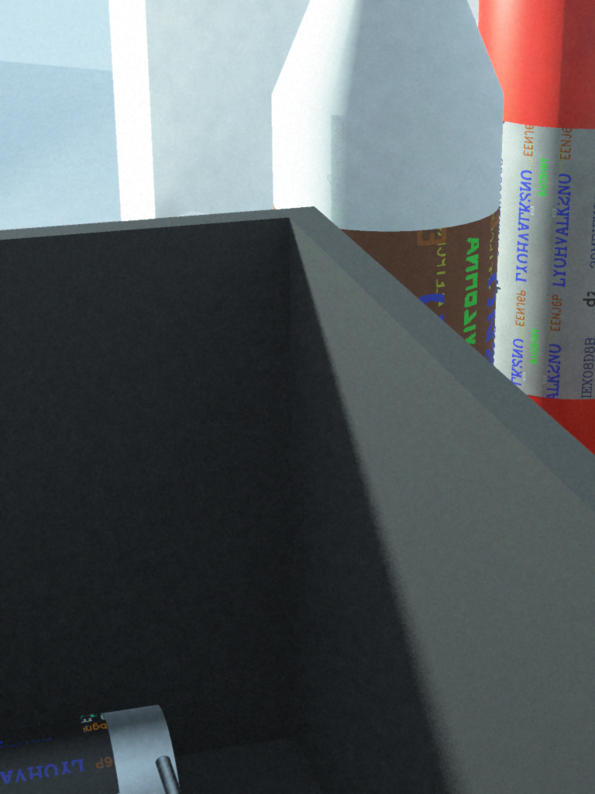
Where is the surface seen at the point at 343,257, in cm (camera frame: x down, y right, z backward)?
(-3.4, 1.1, -35.9)

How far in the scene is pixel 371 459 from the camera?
344mm

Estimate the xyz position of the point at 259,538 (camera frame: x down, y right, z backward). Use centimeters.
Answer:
(4.2, -1.1, -42.9)

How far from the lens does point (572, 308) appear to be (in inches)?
23.83

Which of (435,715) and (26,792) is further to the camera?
(26,792)

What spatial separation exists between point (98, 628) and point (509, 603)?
0.621 ft

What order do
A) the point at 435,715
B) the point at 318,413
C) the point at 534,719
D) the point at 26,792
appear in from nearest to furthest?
1. the point at 534,719
2. the point at 435,715
3. the point at 26,792
4. the point at 318,413

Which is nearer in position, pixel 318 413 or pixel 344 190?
pixel 318 413

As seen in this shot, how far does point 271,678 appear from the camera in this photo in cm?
44.8

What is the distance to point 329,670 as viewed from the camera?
1.331 ft

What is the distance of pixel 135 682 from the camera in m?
0.436

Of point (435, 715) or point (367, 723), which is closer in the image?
point (435, 715)

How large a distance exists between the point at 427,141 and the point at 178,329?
0.347 ft

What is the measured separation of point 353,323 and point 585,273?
27.6cm

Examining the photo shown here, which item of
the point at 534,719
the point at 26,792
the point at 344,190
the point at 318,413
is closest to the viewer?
the point at 534,719

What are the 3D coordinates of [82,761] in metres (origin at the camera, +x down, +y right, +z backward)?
(0.092, -0.054, -0.367)

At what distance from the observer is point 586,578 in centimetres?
23.2

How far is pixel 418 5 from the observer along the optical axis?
44.6 cm

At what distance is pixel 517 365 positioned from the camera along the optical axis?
0.623 meters

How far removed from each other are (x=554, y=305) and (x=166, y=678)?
254 mm

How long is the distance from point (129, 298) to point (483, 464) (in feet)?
0.492

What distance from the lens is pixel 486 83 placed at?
1.507 feet

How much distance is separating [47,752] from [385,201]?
195 mm
